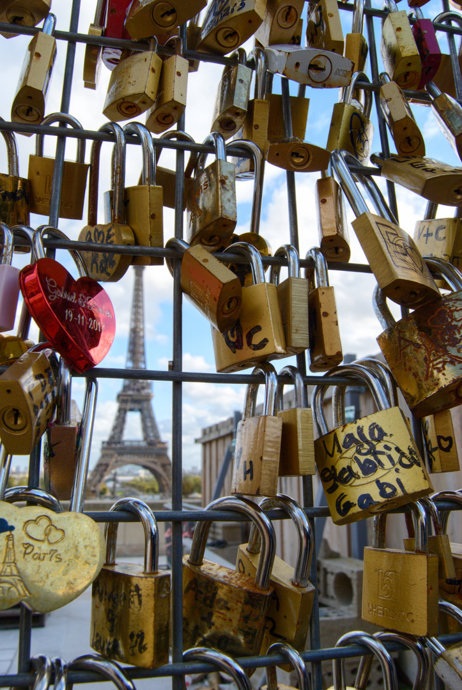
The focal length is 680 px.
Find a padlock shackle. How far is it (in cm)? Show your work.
Location: (261, 527)
Edge pixels: (205, 508), (273, 556)
Apparent size = √((273 - 205)² + (556 - 508)²) = 83 px
True size ≈ 3.8 cm
Depth = focal length × true size / apparent size = 680 × 3.8 / 83 = 31.1 cm
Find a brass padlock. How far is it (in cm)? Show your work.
Location: (131, 598)
Edge pixels: (131, 498), (133, 664)
Apparent size = √((133 - 131)² + (664 - 498)²) = 166 px
True size ≈ 7.0 cm
Depth = focal length × true size / apparent size = 680 × 7.0 / 166 = 28.7 cm
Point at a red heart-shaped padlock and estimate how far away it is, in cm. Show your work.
Location: (69, 312)
Edge pixels: (32, 264), (103, 356)
Apparent size = √((103 - 32)² + (356 - 264)²) = 116 px
True size ≈ 5.3 cm
Depth = focal length × true size / apparent size = 680 × 5.3 / 116 = 31.1 cm
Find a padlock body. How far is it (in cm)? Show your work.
Location: (368, 467)
Edge pixels: (325, 494), (412, 439)
Apparent size = √((412 - 325)² + (494 - 439)²) = 103 px
True size ≈ 4.7 cm
Depth = focal length × true size / apparent size = 680 × 4.7 / 103 = 31.0 cm
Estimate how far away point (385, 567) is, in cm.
31.5
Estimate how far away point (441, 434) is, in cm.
34.5
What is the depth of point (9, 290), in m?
0.325
